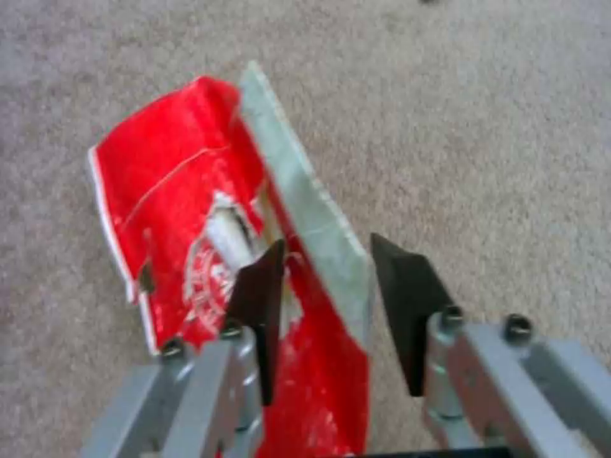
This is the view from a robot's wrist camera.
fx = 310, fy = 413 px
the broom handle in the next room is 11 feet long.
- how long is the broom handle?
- 11 feet
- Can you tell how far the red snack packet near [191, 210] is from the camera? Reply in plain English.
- Looks like 13.6 cm.
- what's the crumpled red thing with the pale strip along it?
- it looks like a crumpled, torn wrapper or packet.
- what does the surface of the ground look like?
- speckled and grainy
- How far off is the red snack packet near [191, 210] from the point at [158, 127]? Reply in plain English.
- Roughly 3.7 cm in a straight line.
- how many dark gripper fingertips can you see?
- there are two dark fingertips.
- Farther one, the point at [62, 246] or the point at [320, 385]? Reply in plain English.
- The point at [62, 246] is the more distant one.
